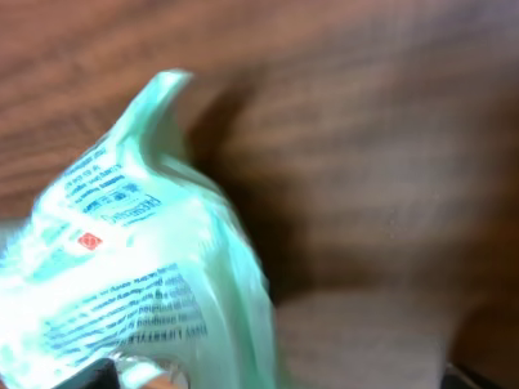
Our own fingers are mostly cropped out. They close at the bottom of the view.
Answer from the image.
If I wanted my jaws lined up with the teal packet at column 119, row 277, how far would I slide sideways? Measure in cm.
Should be 4.0 centimetres to the left.
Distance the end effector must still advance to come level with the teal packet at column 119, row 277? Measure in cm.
Estimated 2.0 centimetres.
